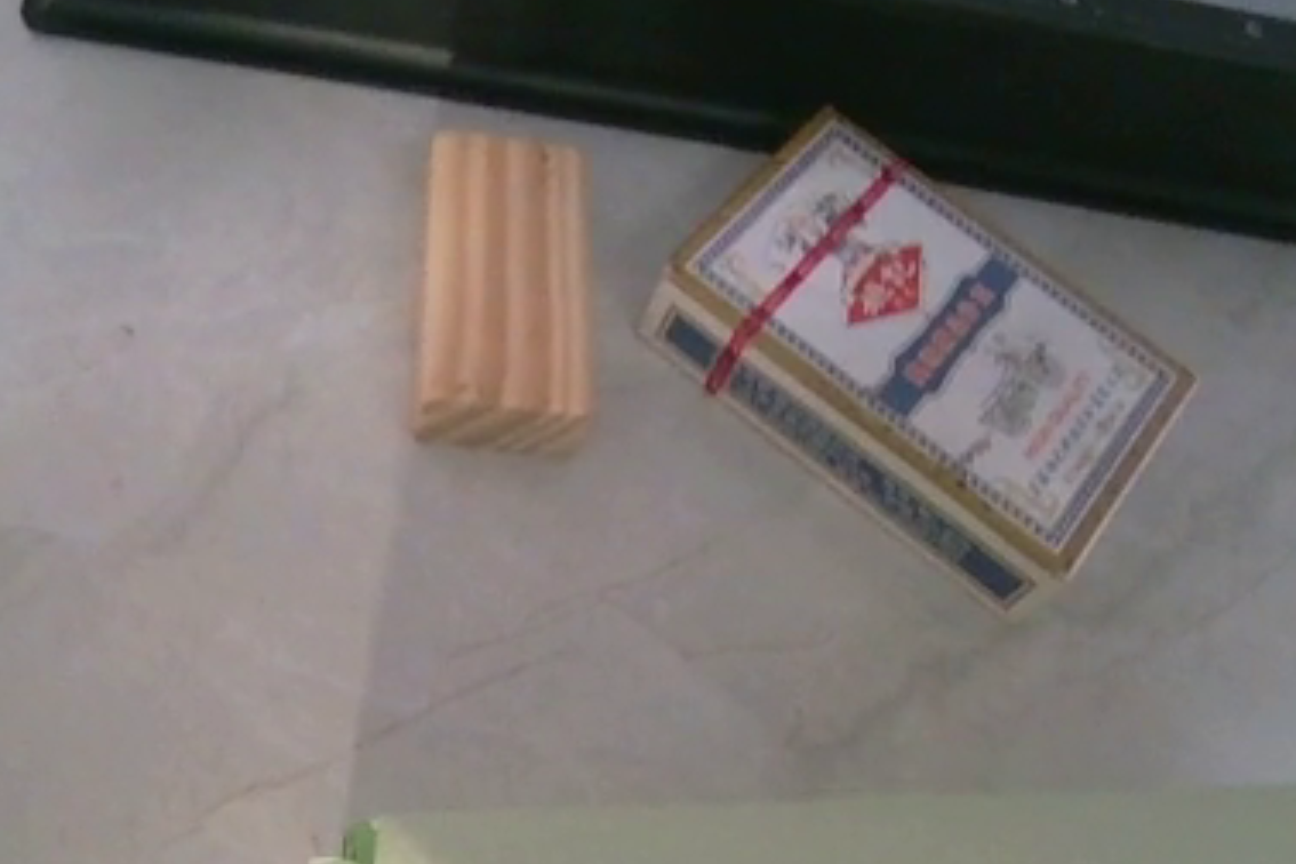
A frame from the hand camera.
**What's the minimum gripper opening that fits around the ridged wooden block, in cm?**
About 3.0 centimeters.

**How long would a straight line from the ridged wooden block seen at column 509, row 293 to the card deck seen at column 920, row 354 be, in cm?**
About 7.5 centimeters.

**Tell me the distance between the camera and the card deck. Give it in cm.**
About 24.1 centimeters.

